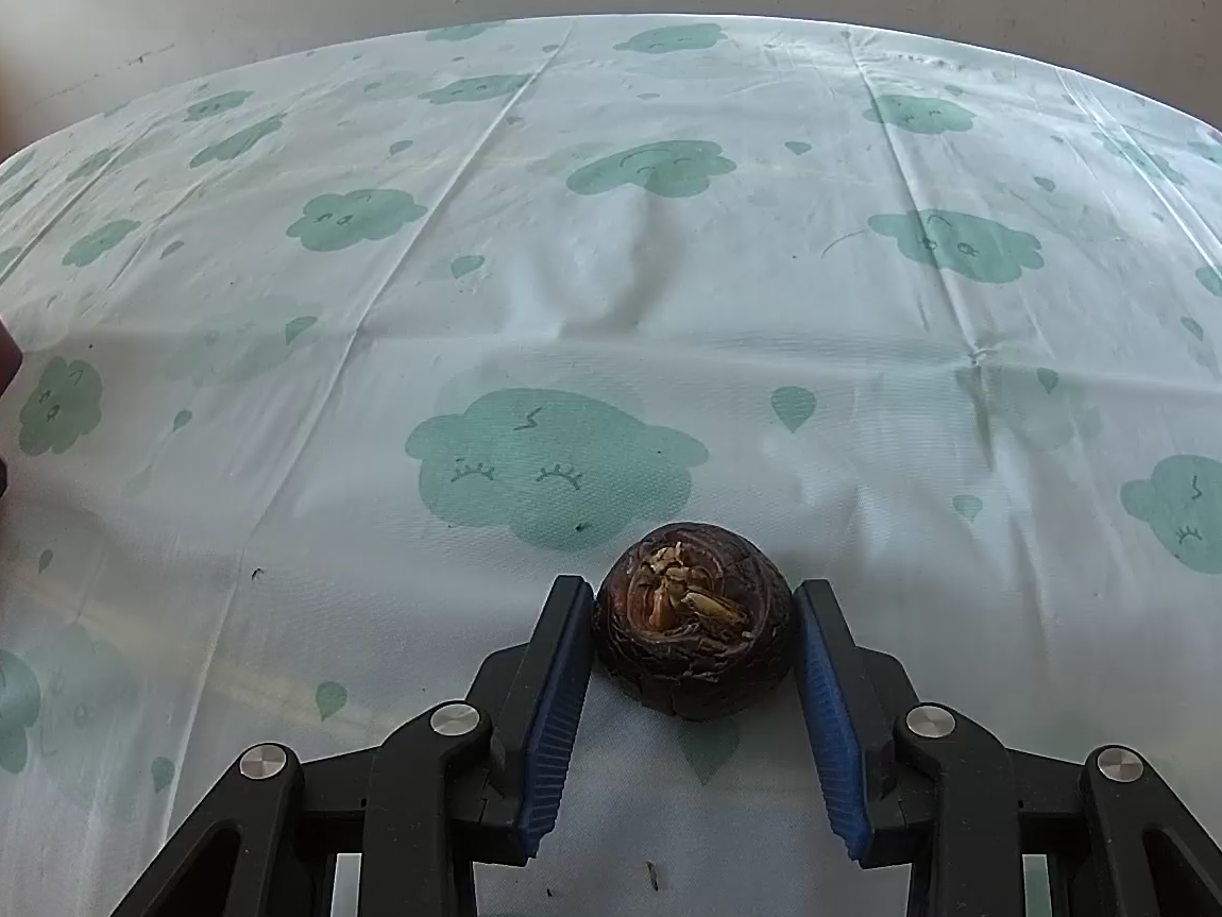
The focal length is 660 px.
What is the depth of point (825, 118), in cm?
28.0
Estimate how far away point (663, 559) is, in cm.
11.4
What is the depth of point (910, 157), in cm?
25.8
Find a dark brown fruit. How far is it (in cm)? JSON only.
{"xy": [694, 626], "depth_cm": 10.6}
